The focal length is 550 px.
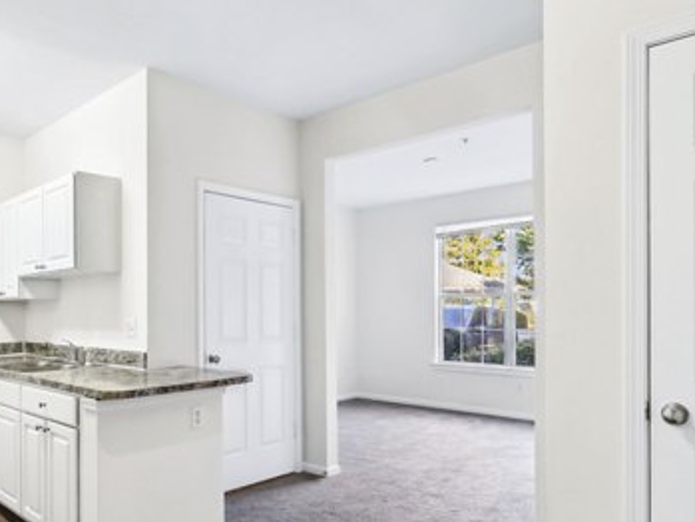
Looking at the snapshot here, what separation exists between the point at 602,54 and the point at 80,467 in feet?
8.91

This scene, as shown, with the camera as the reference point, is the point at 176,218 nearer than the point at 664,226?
No

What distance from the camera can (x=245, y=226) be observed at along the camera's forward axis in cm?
408

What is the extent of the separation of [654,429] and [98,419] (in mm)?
2161

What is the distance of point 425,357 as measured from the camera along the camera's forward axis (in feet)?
25.0

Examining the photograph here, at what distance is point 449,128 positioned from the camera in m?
3.88

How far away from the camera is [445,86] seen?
388 centimetres

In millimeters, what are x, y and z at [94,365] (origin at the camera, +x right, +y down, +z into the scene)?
(-1764, 724, 3578)

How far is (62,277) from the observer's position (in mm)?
4033

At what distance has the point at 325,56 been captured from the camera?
352 centimetres

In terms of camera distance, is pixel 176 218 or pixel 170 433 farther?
pixel 176 218

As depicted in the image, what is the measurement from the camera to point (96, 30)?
2983mm

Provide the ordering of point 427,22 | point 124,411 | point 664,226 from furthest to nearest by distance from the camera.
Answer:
point 427,22
point 124,411
point 664,226

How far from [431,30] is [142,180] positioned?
6.18ft

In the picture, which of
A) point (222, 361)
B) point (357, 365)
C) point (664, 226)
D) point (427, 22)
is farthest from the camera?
point (357, 365)

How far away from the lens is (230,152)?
13.2 feet

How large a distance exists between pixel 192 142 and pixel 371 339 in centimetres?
501

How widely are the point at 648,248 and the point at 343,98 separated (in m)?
2.72

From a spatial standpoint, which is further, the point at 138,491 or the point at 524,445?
the point at 524,445

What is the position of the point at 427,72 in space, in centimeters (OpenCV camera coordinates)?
(48, -120, 386)

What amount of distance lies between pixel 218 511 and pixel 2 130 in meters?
3.63

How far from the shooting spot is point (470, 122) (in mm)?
3771

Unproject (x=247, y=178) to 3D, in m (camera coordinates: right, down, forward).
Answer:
(-0.76, -0.61, 4.14)
